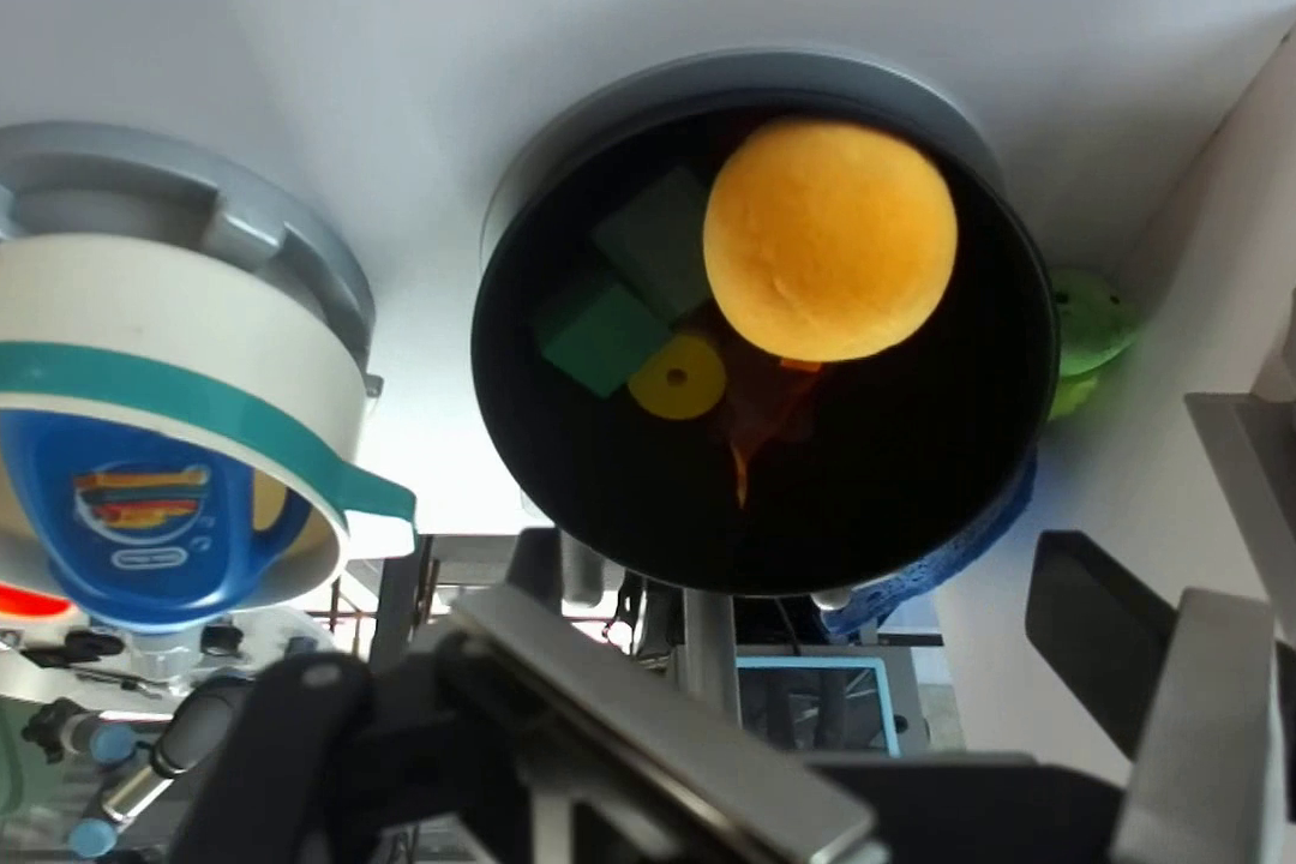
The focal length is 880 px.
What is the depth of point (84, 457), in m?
0.219
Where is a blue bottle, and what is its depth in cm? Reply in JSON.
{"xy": [136, 499], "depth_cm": 22.8}
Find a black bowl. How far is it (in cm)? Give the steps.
Pixel: (867, 493)
Edges: (584, 543), (943, 154)
Apparent span = √((943 − 584)² + (543 − 154)²) = 529 px
Actual span ≈ 16.5 cm
Distance = focal length × actual span ÷ apparent span = 880 × 16.5 ÷ 529 = 27.4 cm
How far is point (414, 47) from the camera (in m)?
0.219
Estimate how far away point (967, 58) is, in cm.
22.6
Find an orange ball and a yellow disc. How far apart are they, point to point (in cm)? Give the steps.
Orange ball: at (829, 214), depth ≈ 20.7 cm
Yellow disc: at (675, 385), depth ≈ 30.7 cm
Difference in the image plane ≈ 4.7 cm
Depth difference = 30.7 − 20.7 = 10.0 cm
Straight-line distance = √(difference in the image plane² + depth difference²) = √(4.7² + 10.0²) = 11.0 cm
